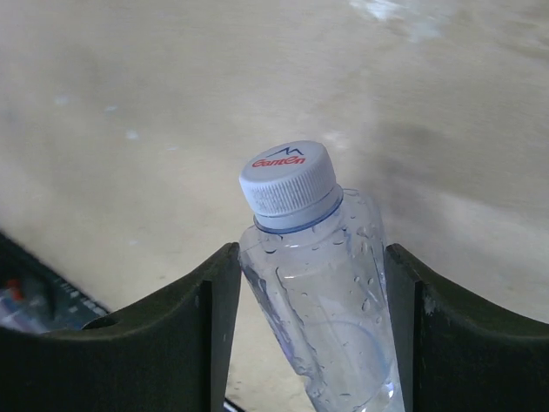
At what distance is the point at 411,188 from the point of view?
169 millimetres

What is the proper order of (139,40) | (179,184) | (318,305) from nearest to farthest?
(318,305) → (139,40) → (179,184)

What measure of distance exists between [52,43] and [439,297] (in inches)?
11.41

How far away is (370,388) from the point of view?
148 mm

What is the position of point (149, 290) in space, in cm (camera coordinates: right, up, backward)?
(-11.1, -7.5, -34.9)

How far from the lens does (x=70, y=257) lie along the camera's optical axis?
40.7 cm

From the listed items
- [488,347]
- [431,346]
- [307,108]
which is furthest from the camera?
[307,108]

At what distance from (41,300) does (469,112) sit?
0.51m

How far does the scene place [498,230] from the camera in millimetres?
154

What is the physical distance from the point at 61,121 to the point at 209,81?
158 mm

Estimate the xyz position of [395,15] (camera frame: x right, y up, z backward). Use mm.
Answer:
(47, 74, -142)

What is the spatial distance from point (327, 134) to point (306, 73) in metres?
0.03

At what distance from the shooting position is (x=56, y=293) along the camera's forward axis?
18.05 inches

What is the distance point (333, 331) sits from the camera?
0.433 feet

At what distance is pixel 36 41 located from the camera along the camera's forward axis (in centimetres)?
27.5

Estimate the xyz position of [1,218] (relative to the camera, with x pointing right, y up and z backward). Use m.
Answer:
(-0.308, -0.014, -0.459)

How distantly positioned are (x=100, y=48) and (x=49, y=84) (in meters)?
0.07

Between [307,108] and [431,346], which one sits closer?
[431,346]

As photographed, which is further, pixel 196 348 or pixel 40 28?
pixel 40 28

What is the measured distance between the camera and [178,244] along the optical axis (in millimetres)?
291

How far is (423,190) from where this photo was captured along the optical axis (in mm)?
166

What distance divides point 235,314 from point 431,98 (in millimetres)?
113

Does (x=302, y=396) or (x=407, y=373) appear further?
(x=302, y=396)
